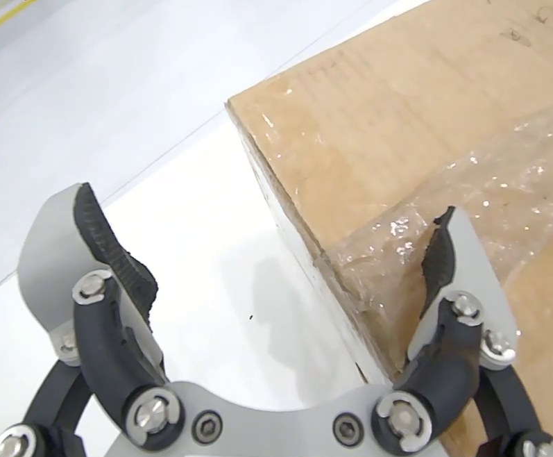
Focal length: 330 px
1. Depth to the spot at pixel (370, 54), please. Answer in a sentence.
I'd say 15.8 cm.
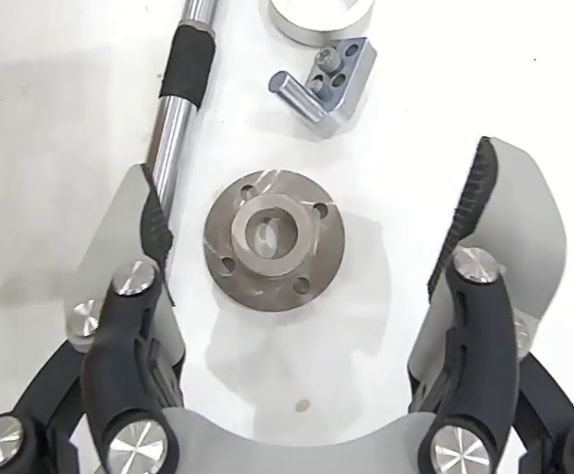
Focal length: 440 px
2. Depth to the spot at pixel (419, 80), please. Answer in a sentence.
I'd say 18.9 cm.
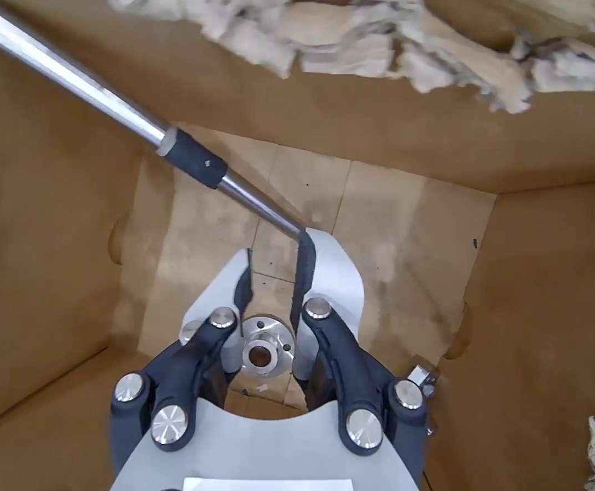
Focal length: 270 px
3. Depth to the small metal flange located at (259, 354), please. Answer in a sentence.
I'd say 23.3 cm.
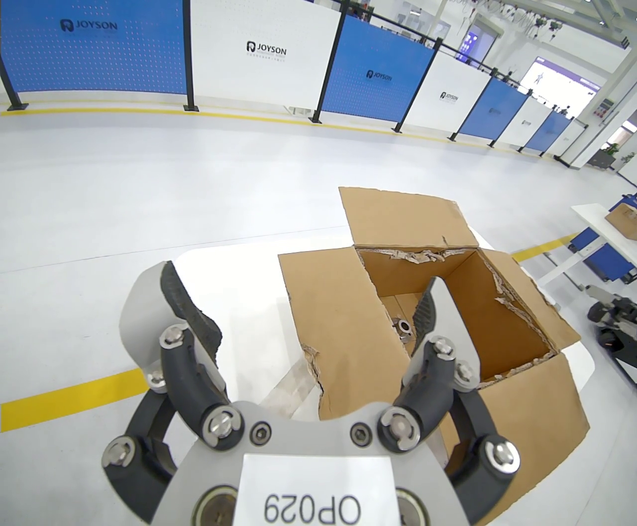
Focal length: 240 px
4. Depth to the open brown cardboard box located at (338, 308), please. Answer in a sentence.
I'd say 29.2 cm.
